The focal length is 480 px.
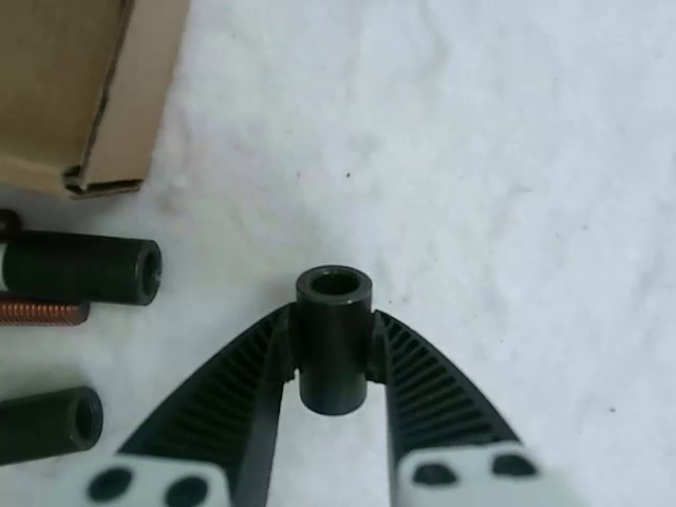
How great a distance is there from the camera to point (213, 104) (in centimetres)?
13.0

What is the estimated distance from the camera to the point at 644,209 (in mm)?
137

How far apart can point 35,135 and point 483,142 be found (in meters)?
0.122

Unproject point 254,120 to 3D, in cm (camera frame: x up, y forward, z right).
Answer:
(3.4, 13.1, -2.1)

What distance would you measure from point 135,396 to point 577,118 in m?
0.151

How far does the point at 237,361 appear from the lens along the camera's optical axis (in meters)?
0.104

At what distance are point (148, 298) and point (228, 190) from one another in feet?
0.120

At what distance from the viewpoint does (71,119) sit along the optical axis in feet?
0.428

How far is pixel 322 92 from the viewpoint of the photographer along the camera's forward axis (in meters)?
0.130

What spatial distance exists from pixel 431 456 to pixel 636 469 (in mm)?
116

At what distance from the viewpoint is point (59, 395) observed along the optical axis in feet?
0.448

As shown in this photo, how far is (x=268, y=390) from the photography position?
0.103 meters

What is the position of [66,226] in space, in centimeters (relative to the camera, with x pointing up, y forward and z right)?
(0.6, 13.7, -7.6)

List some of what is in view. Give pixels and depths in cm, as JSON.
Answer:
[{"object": "sleeve", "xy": [334, 364], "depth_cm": 11.9}]

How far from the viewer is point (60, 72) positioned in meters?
0.128
